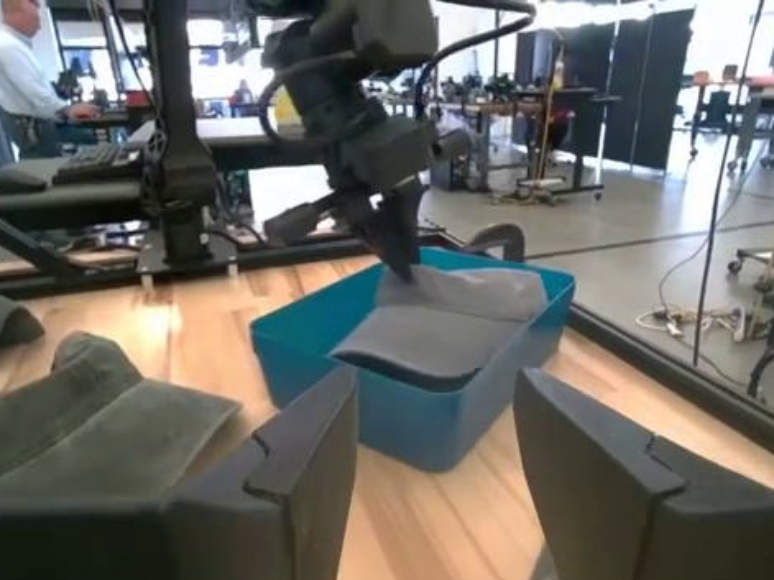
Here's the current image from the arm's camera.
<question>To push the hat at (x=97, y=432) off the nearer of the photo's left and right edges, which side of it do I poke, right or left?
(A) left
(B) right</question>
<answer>B</answer>
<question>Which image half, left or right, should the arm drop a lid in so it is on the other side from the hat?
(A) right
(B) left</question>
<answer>A</answer>
